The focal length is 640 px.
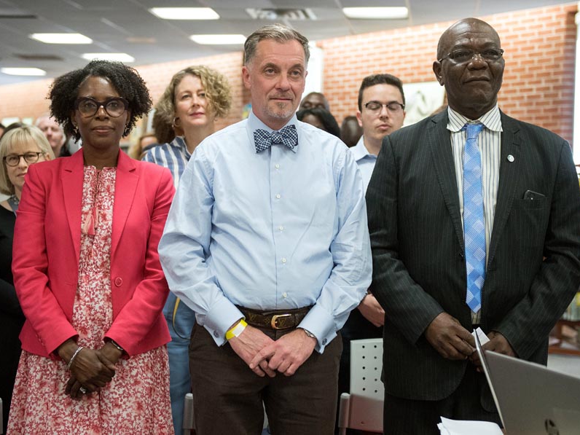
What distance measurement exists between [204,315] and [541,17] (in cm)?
701

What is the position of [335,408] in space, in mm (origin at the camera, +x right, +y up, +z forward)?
(140, -586, 1963)

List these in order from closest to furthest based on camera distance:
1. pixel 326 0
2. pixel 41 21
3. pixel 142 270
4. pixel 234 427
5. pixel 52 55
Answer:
pixel 234 427, pixel 142 270, pixel 326 0, pixel 41 21, pixel 52 55

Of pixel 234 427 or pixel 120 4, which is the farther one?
pixel 120 4

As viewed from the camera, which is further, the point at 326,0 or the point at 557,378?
the point at 326,0

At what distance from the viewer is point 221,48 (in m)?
9.81

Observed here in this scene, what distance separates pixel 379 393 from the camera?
8.28 feet

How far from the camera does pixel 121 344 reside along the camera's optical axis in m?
2.08

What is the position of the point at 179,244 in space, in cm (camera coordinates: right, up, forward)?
(-33, -8, 192)

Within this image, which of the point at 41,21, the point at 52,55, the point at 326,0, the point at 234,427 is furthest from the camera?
the point at 52,55

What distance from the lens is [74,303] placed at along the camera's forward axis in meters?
2.14

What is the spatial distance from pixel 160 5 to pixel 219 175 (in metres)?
6.30

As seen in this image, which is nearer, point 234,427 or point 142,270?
point 234,427

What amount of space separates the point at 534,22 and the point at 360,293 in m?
6.70

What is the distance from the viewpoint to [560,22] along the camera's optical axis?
7.42 metres

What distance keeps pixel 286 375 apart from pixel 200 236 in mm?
485

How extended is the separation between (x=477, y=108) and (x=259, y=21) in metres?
6.66

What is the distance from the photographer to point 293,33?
6.56 feet

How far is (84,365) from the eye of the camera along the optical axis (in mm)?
2043

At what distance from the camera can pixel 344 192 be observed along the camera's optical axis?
6.58ft

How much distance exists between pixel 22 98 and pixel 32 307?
45.2 feet

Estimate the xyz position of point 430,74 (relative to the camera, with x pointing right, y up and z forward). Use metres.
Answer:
(1.79, 1.82, 8.15)

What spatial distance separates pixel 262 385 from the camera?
6.23 feet
